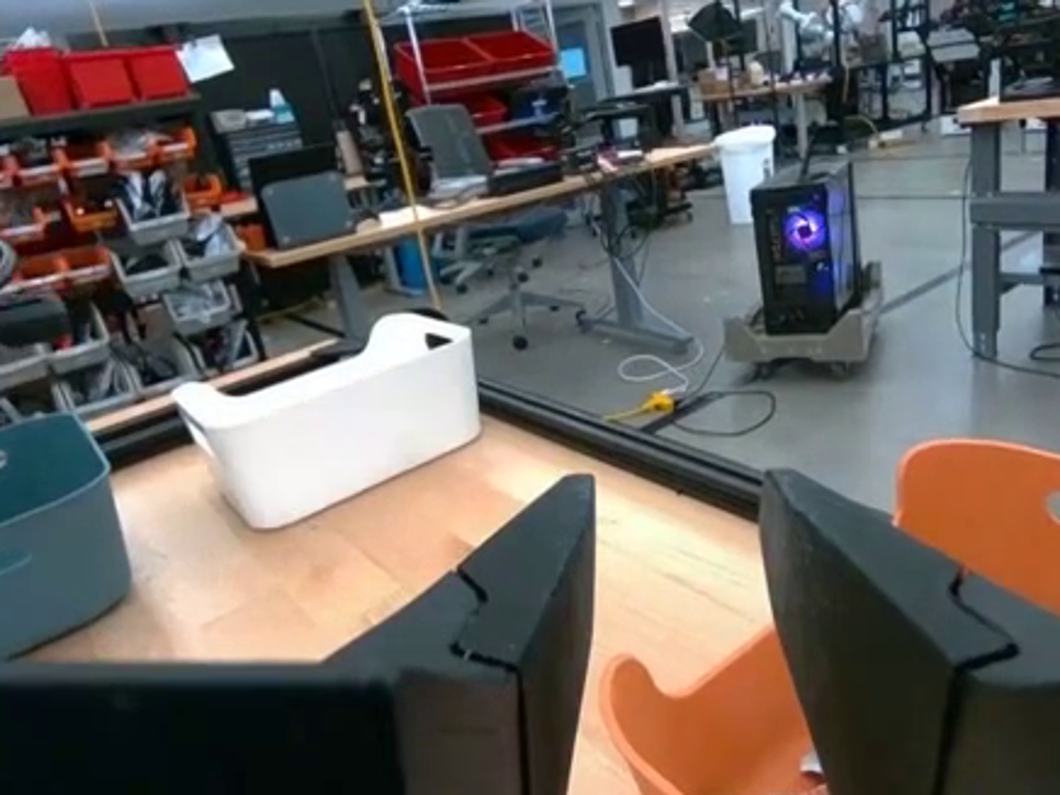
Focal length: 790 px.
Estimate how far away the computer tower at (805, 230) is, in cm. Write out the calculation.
Physical size ~ 55.3 cm
Opposite edges: (800, 169), (814, 332)
Size in pixels = sqrt((814 - 800)**2 + (332 - 169)**2) = 164 px
Distance = focal length * physical size / size in pixels = 790 * 55.3 / 164 = 266.4 cm
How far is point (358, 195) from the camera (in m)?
3.129
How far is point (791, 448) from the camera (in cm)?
230.2
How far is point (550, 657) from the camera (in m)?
0.068
